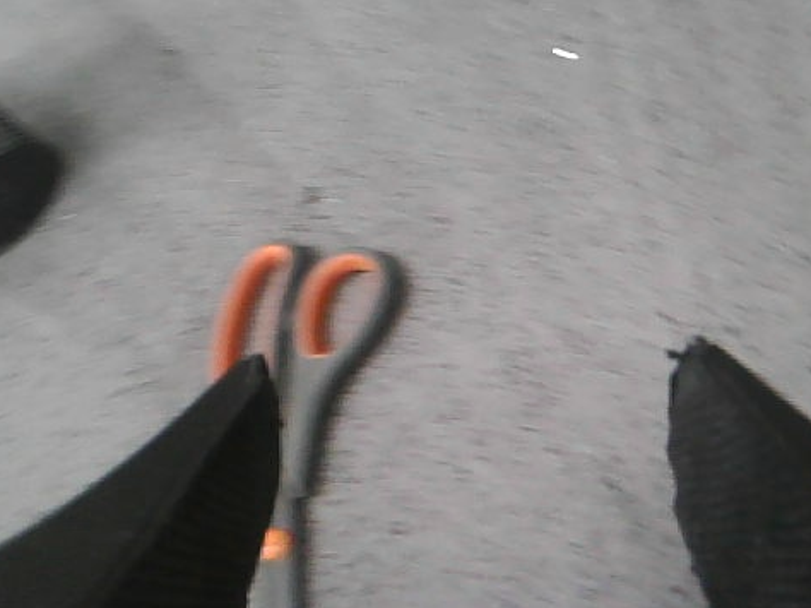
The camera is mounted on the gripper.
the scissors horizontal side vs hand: Left
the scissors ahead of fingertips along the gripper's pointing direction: 7.8 in
